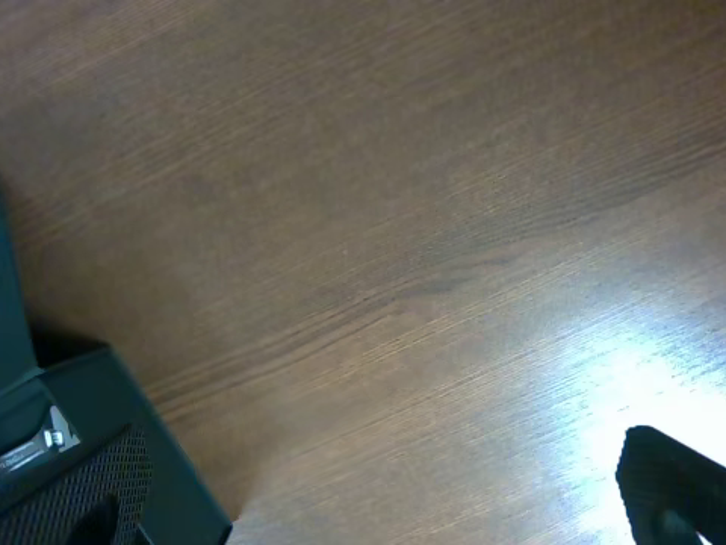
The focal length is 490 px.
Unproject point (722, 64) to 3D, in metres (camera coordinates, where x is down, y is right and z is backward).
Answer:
(-0.161, 0.279, -0.365)

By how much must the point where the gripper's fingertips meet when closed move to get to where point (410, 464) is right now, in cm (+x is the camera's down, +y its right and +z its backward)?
(12.2, 3.6, -30.4)

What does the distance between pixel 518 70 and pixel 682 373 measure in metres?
0.276

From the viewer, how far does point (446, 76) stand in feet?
1.225

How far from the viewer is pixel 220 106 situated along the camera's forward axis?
38.1cm

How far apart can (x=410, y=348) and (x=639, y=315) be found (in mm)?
185

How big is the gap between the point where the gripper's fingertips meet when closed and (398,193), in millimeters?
303

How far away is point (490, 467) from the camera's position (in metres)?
0.397

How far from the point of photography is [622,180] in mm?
375

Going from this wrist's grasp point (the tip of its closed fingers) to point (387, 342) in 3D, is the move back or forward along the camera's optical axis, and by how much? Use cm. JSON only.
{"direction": "forward", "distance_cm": 29.6}

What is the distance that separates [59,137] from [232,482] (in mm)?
305

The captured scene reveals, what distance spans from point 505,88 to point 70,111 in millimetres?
337

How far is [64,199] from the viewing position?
0.391 meters

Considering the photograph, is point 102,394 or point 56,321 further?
point 56,321

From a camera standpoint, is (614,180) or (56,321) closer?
(614,180)

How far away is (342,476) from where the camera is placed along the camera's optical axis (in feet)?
1.318

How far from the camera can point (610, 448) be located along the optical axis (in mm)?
392

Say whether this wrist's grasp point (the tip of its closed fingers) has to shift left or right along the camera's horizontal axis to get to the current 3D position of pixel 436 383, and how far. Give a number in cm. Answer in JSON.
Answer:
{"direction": "right", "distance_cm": 5.6}

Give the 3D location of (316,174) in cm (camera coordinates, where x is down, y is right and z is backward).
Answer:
(-7.6, -3.5, -38.3)

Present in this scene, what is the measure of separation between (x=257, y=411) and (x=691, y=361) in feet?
1.159

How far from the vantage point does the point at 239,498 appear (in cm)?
40.6

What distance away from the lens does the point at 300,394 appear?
15.64 inches

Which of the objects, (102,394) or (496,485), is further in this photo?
(496,485)

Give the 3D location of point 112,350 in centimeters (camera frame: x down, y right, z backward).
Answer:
(6.2, -20.0, -39.9)

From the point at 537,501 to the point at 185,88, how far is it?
17.09 inches
